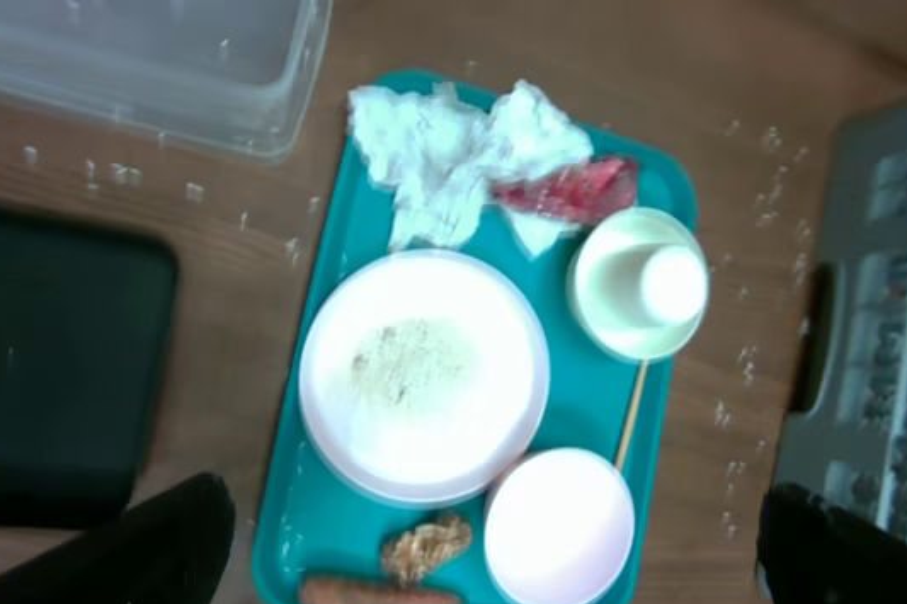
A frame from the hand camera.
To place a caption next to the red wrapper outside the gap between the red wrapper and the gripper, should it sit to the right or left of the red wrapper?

right

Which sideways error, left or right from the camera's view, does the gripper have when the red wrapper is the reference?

left

